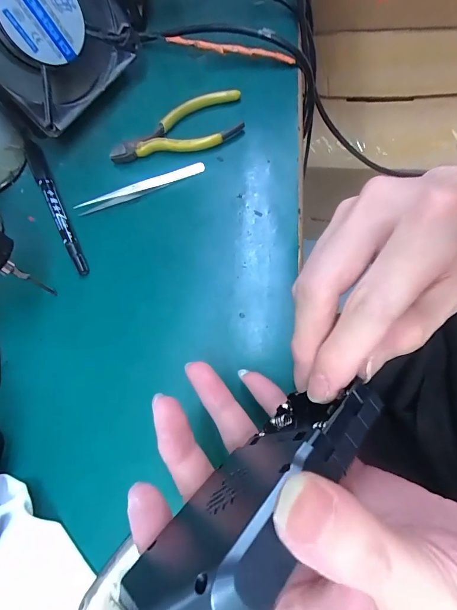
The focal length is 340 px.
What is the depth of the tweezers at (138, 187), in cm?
27.0
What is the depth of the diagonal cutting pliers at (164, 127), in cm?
28.6
